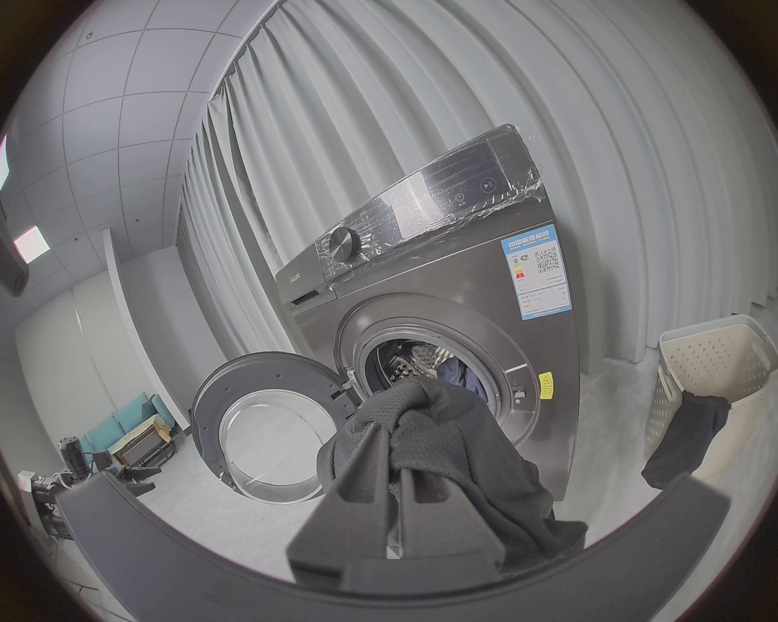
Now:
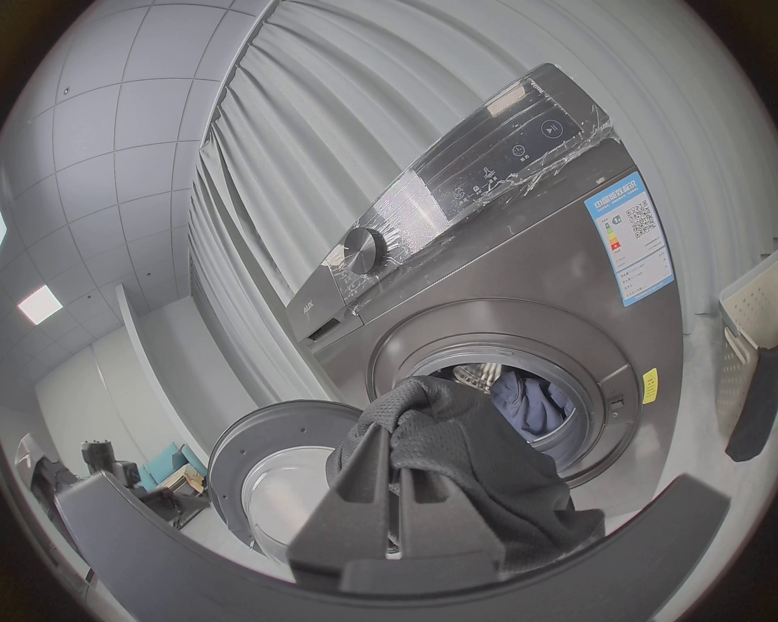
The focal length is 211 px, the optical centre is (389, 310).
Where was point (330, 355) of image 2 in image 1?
[308, 320]
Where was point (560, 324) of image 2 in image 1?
[474, 322]
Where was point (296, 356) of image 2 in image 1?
[273, 316]
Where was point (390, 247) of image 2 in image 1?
[363, 246]
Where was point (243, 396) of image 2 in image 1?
[216, 351]
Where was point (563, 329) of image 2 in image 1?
[477, 326]
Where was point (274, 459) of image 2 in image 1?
[250, 398]
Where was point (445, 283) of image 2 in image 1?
[398, 278]
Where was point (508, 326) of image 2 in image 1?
[441, 318]
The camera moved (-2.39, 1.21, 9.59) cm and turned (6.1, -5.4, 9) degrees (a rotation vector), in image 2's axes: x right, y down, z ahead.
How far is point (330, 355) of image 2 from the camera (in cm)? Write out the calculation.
Match in image 1: (308, 320)
Lens distortion: small
With the camera's turn undone = (308, 320) rotated by (-6.1, 5.4, -9) degrees = (333, 353)
Disparity in x = 333 - 330 = 3 px, too small to triangulate
Estimated depth: about 41.7 cm
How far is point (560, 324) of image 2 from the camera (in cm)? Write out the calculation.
Match in image 1: (474, 322)
Lens distortion: too large to triangulate
Estimated depth: about 18.5 cm
